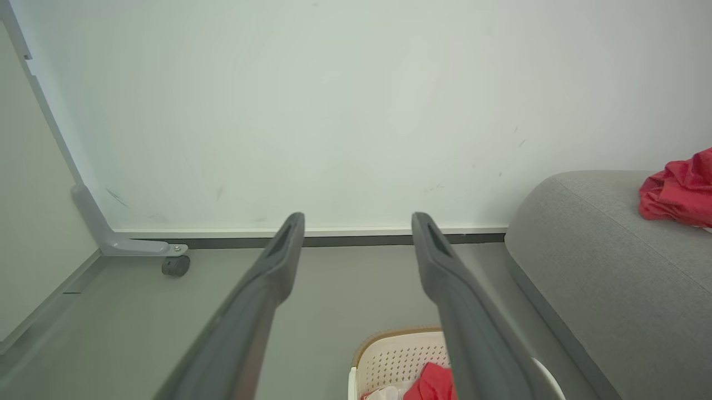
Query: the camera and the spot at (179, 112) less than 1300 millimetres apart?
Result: Yes.
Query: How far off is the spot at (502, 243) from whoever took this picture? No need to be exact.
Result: 876 millimetres.
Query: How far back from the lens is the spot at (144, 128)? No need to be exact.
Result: 576 millimetres.
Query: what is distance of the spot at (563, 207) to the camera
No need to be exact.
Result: 558 millimetres.
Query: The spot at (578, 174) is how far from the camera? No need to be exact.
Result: 603 millimetres.
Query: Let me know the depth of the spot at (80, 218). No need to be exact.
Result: 569 millimetres.
